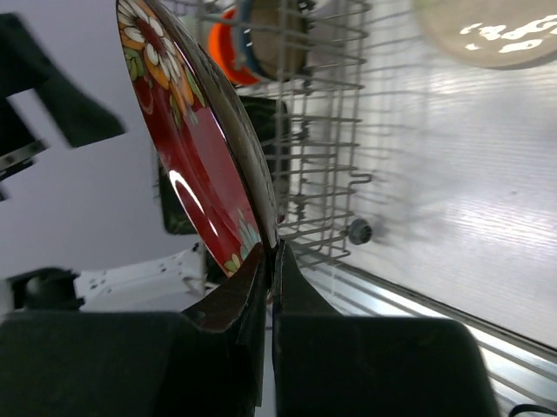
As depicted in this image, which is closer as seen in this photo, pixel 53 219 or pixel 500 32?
pixel 500 32

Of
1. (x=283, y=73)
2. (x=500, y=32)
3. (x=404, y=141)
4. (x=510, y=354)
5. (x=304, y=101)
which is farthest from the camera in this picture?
(x=304, y=101)

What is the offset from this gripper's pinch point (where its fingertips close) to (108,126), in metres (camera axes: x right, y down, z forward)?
(-0.122, -0.077, 0.096)

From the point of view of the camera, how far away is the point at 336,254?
538mm

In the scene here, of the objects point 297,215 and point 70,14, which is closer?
point 297,215

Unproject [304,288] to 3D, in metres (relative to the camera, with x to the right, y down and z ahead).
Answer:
(0.005, 0.022, 0.091)

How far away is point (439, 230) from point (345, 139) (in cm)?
18.5

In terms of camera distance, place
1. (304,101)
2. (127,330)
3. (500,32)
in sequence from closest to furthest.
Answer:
(127,330) < (500,32) < (304,101)

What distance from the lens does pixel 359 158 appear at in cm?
47.4

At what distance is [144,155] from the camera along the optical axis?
2.676 ft

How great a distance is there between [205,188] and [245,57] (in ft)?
0.97

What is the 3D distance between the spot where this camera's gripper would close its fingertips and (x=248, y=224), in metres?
0.03

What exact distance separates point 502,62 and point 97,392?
15.00 inches

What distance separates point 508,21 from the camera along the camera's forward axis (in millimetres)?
302

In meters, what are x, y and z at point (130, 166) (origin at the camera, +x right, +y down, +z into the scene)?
(-0.364, -0.095, 0.802)

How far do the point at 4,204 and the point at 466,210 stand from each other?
2.692ft

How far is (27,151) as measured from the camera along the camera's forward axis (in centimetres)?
26.8

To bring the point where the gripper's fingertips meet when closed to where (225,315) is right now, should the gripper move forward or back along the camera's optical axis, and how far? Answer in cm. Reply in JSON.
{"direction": "back", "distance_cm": 7.8}

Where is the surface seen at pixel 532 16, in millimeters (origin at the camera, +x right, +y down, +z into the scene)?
(210, -162, 289)

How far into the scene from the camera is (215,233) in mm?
214

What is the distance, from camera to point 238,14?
0.42 meters

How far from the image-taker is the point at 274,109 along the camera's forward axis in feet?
1.65

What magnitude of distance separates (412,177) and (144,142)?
2.108 feet

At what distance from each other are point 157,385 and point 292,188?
21.98 inches

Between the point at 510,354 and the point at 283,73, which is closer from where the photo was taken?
the point at 510,354

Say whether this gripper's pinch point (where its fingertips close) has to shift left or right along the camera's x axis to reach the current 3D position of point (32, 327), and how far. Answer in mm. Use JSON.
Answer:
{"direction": "left", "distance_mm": 20}

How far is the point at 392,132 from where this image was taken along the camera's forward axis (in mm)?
426
